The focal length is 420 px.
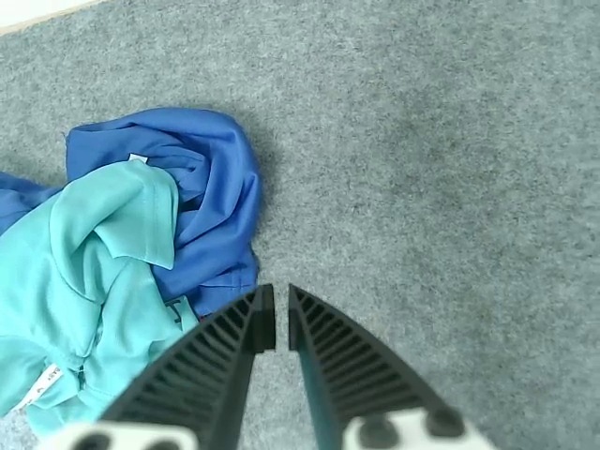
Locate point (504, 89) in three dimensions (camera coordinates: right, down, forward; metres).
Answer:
(0.143, -0.095, 0.294)

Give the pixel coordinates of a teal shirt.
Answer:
[83,271]

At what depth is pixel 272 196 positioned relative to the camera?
0.307m

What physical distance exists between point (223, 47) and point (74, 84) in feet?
0.408

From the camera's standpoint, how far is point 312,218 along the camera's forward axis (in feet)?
0.989

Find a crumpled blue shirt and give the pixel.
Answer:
[202, 212]

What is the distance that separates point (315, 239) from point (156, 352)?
0.126 meters

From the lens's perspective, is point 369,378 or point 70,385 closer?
point 369,378

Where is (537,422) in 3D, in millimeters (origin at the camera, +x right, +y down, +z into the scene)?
(152, 124, 269)

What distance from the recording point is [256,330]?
0.383 feet

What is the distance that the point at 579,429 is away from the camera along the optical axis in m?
0.265

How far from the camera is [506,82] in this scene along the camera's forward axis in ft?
0.967

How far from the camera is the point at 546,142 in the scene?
287 millimetres

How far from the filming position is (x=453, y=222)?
0.948ft

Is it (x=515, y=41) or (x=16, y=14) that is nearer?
(x=515, y=41)

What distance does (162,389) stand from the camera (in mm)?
86

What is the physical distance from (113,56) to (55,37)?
5.6cm

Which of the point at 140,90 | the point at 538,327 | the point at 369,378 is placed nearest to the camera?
the point at 369,378
